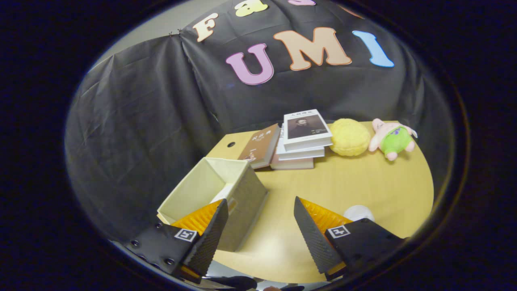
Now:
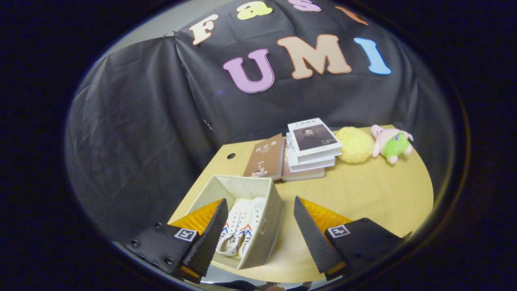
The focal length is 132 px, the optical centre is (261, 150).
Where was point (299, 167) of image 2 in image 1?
[286, 156]
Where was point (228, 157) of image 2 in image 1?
[228, 146]
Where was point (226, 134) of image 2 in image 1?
[229, 124]
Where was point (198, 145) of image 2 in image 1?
[203, 134]
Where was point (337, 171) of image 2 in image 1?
[328, 163]
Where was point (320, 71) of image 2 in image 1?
[319, 63]
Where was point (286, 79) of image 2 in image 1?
[286, 72]
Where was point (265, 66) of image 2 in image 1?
[264, 60]
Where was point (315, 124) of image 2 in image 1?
[311, 114]
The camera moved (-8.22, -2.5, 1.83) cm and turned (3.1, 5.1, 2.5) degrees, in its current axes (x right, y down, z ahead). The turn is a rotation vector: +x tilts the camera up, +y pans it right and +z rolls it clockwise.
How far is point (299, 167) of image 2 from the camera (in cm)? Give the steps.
Match in image 1: (286, 156)
Lens distortion: small
Corrected for the turn = (286, 156) rotated by (-3.1, -5.1, -2.5) degrees = (274, 162)
Shift in x = 274 - 299 = -25 px
Pixels from centre = 274 - 261 = 13 px
Depth = (focal length * move right - pixels from centre * move ahead) / shift = (132 * (-8.22) - 13 * 1.83) / (-25) = (-1085.04 - 23.79) / (-25) = -1108.83 / (-25) = 44.4 cm
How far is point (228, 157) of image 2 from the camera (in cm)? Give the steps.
Match in image 1: (228, 146)
Lens distortion: small
Corrected for the turn = (228, 146) rotated by (-3.1, -5.1, -2.5) degrees = (215, 155)
Shift in x = 215 - 228 = -13 px
Pixels from centre = 215 - 261 = -46 px
Depth = (focal length * move right - pixels from centre * move ahead) / shift = (132 * (-8.22) - (-46) * 1.83) / (-13) = (-1085.04 - (-84.18)) / (-13) = -1000.86 / (-13) = 77.0 cm
